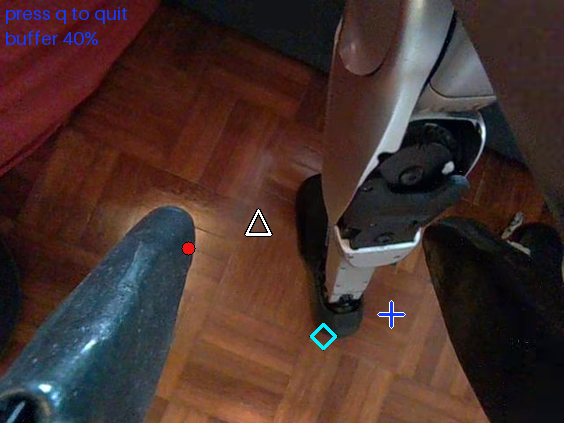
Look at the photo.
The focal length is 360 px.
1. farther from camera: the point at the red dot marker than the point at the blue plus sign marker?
nope
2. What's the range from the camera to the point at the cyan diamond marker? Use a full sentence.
The depth of the point at the cyan diamond marker is 19.8 inches.
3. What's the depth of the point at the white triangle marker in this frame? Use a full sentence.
Relative to the camera, the point at the white triangle marker sits at a depth of 19.5 inches.
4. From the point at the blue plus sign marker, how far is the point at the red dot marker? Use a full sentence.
From the point at the blue plus sign marker to the point at the red dot marker it is 19.0 inches.
